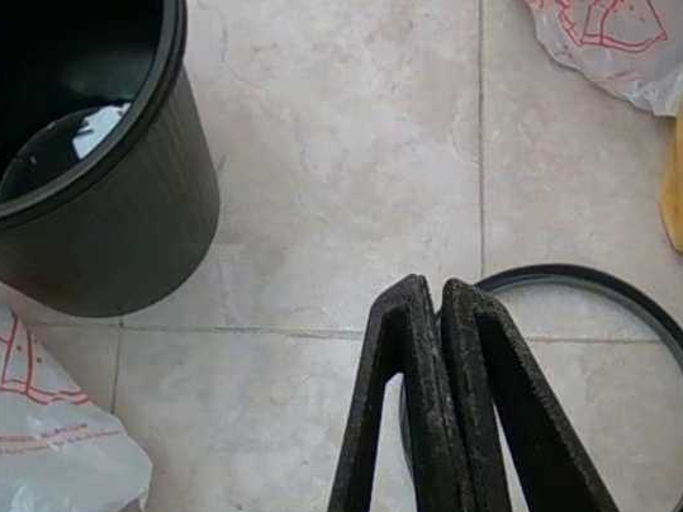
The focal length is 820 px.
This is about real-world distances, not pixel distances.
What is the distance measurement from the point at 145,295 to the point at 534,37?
1.350 feet

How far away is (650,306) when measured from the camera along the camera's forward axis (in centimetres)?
65.4

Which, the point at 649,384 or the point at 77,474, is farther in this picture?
the point at 649,384

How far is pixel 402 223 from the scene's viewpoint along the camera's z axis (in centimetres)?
70.0

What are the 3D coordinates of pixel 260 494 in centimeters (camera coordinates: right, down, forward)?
(-6.5, 19.1, 63.4)

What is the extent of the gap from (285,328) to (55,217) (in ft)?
0.86

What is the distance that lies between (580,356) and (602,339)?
24 mm

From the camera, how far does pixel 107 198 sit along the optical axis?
0.47 metres

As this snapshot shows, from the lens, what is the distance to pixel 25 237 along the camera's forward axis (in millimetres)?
459

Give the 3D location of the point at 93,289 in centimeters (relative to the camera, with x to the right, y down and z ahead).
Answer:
(-17.9, 2.5, 59.0)

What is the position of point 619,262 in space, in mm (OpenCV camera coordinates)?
(234, 7, 682)

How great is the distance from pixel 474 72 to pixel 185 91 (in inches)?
12.47

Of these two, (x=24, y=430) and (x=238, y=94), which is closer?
(x=24, y=430)

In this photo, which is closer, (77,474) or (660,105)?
(77,474)

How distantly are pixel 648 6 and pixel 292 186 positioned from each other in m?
0.33

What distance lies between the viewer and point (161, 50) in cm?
46.2

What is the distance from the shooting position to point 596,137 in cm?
71.6

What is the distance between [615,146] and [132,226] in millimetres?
423

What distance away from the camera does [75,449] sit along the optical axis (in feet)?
1.79

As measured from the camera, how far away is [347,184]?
2.337 ft

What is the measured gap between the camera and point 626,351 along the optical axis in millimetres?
658
